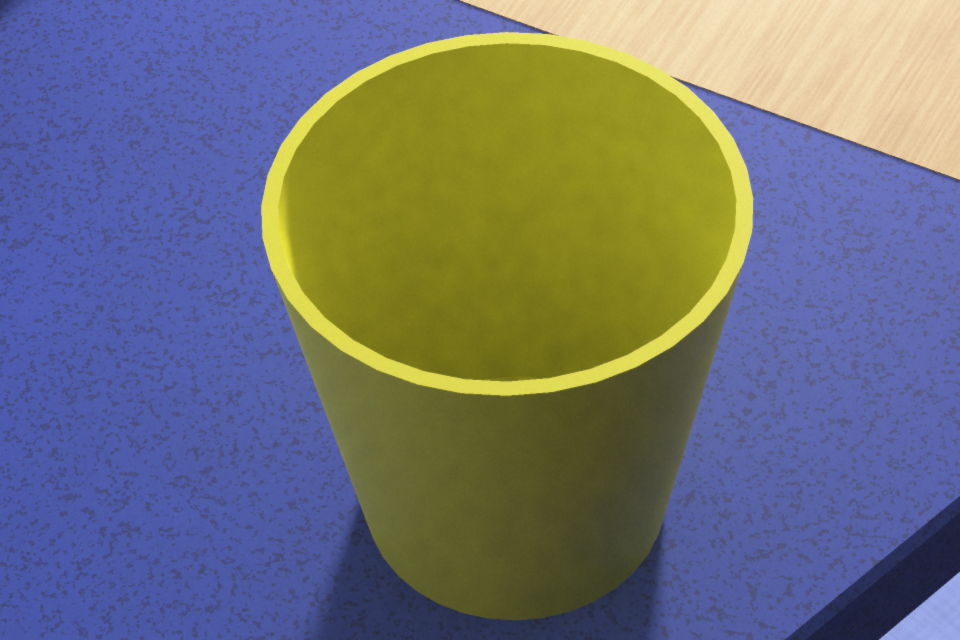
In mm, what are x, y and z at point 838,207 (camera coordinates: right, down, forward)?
(80, -25, 574)

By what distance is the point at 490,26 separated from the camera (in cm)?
61.5

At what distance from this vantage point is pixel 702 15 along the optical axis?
0.615 metres

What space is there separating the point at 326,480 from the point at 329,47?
0.128 metres

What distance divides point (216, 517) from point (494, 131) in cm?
9.9

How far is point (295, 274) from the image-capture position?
46.5cm

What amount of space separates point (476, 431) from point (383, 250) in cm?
7.3

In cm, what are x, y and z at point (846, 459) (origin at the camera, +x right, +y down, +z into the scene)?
(7.6, 2.9, 52.9)

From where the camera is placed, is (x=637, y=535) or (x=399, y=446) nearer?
(x=399, y=446)

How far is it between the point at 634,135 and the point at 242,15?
0.533ft

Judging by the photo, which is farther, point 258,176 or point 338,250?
point 258,176

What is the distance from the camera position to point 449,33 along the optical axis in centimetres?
61.4

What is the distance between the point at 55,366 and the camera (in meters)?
0.551

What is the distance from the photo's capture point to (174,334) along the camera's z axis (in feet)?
1.822

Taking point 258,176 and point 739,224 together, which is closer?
point 739,224

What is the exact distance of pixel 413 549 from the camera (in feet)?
1.617

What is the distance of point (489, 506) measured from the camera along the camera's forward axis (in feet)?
1.525

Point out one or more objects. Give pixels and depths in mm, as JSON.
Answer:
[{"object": "cup", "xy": [507, 276], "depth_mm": 522}]
